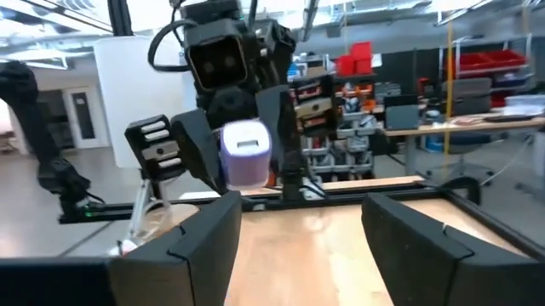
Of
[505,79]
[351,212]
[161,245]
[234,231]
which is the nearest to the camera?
[161,245]

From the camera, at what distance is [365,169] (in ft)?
7.857

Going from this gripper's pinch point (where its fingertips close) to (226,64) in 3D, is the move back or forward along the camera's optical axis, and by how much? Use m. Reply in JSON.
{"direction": "forward", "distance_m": 0.121}

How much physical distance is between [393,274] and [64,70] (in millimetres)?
6116

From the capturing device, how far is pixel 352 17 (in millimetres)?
4722

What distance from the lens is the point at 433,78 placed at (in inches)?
188.19

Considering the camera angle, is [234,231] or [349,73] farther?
[349,73]

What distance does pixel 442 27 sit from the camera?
473.5 centimetres

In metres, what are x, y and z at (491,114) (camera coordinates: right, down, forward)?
(2.041, -0.374, 2.549)

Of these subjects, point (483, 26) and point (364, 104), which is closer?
point (364, 104)

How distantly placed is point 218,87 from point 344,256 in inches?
14.99

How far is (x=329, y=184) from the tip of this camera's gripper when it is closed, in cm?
75.8

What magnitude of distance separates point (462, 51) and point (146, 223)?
219.73 inches

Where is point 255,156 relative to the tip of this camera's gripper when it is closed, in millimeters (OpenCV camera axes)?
(-20, -17, 42)

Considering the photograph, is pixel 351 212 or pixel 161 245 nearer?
pixel 161 245

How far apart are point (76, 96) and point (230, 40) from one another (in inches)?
227.67

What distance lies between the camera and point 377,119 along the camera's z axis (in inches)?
93.19

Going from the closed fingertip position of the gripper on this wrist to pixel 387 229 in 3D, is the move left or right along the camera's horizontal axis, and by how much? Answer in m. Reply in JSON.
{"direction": "right", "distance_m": 0.024}

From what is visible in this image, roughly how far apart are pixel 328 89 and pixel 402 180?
2.108 ft

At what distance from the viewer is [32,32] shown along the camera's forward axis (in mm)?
4388

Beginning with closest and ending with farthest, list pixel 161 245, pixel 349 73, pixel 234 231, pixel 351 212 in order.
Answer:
pixel 161 245
pixel 234 231
pixel 351 212
pixel 349 73

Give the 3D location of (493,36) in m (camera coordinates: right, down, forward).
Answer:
(3.705, -1.979, 4.590)

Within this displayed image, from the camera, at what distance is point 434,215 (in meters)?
0.587

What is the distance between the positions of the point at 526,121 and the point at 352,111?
1.356 metres

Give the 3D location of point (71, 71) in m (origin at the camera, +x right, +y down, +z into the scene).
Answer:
(-3.527, -1.437, 4.744)

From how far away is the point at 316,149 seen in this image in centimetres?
241.6

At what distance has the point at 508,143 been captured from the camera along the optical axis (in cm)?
395.0
